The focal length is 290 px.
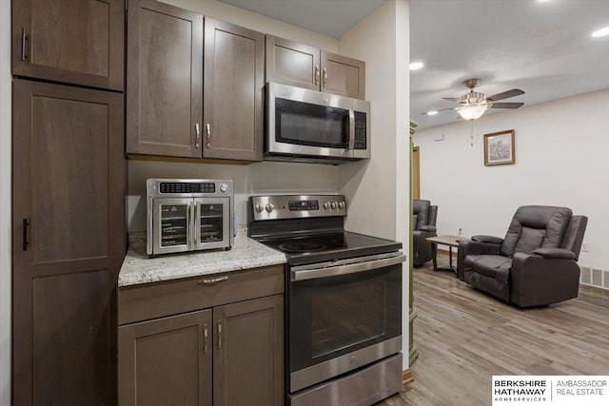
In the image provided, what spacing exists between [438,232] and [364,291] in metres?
4.79

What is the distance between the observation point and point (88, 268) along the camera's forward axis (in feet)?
4.48

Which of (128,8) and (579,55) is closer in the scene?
(128,8)

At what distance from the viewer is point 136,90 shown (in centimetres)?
144

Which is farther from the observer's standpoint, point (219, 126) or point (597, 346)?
point (597, 346)

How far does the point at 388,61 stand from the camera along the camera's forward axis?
75.8 inches

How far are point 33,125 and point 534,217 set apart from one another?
15.4 feet

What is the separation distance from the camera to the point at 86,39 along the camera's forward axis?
1335 mm

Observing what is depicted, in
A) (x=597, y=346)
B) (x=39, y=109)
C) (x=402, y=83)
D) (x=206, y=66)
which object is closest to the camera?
(x=39, y=109)

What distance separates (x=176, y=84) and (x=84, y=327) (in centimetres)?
128

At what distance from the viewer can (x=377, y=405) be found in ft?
5.71

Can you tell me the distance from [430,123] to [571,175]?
7.49 feet

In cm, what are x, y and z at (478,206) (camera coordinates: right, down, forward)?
(304, 7, 507)

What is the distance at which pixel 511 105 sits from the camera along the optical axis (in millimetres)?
3365

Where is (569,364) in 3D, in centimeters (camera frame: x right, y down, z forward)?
(192, 117, 210)

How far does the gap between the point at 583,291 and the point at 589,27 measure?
10.2 ft

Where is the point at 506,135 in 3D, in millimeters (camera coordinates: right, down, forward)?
(3247, -1085, 4652)

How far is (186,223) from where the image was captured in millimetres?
1486

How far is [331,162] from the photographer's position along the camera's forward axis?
230 centimetres

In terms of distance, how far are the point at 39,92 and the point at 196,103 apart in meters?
0.65

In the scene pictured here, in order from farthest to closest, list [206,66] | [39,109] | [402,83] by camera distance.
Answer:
[402,83], [206,66], [39,109]

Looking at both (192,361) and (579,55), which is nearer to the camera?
(192,361)

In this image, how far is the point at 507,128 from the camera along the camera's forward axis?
15.3 feet
